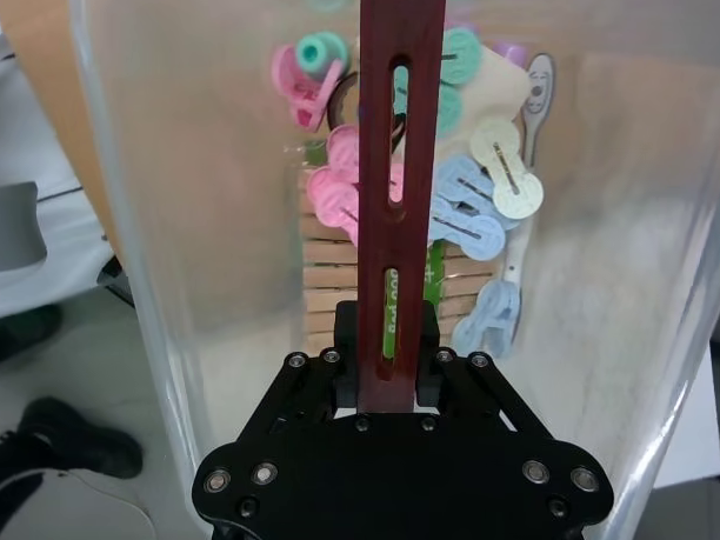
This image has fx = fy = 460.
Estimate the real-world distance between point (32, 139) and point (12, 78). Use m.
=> distance from point (32, 139) to point (12, 78) is roughly 0.07 metres
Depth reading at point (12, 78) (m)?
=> Seen from the camera, point (12, 78) lies at a depth of 0.52 metres.
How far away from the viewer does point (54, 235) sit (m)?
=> Point (54, 235) lies at roughly 0.62 metres from the camera.
